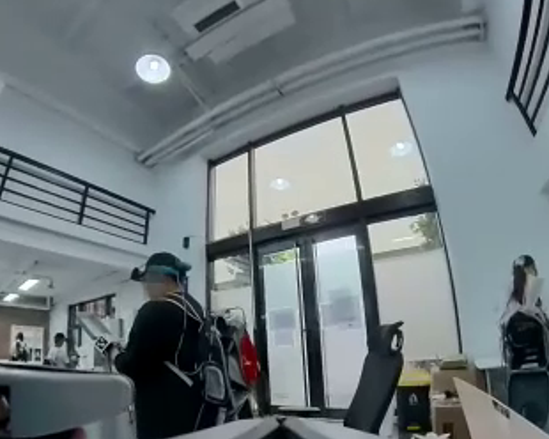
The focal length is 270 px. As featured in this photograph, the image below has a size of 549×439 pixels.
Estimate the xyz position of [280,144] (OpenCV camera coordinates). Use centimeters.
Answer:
(9.7, -123.1, 442.5)

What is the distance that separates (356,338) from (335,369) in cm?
45.8

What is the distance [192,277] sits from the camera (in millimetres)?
3919

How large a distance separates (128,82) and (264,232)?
11.840 feet

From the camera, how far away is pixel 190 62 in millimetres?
3940

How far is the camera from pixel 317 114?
416.4 cm

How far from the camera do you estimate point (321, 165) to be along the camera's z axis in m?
3.870

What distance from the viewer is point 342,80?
12.363 feet

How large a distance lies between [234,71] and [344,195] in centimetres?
281.6

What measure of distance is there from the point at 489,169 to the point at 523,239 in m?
0.846

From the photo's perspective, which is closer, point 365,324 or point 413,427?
point 413,427

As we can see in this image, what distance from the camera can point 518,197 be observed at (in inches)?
87.73

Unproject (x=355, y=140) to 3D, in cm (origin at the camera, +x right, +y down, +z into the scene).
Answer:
(111.5, -113.8, 374.0)

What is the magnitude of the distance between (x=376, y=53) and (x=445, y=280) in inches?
120.53

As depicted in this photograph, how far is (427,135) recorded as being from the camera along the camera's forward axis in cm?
301.2

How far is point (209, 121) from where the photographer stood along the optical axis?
14.672 feet

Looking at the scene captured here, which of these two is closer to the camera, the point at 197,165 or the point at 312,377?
the point at 312,377

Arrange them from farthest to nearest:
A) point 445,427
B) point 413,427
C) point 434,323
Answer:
point 434,323 → point 413,427 → point 445,427

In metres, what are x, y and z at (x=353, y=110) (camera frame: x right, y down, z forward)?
(1.147, -1.658, 3.930)

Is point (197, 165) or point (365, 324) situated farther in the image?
point (197, 165)

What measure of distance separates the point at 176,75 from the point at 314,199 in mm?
2949

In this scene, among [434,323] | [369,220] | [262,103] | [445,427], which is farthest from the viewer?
[262,103]

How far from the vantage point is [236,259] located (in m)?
4.004
